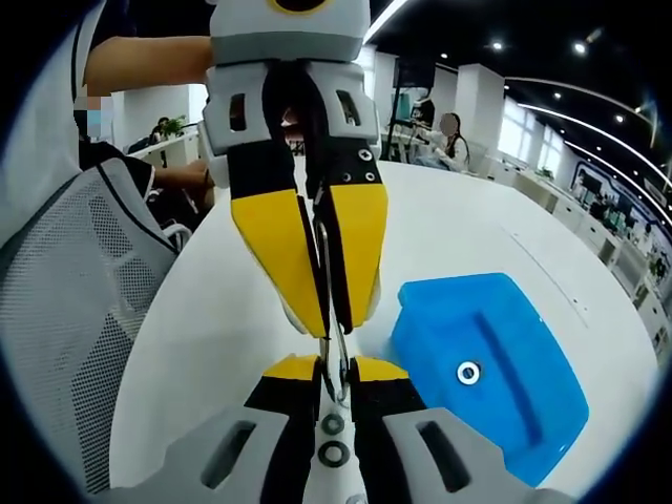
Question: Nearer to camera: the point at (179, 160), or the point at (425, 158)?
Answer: point at (425, 158)

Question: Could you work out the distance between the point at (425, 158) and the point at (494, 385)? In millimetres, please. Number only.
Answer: 2386

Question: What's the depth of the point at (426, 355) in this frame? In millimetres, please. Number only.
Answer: 112

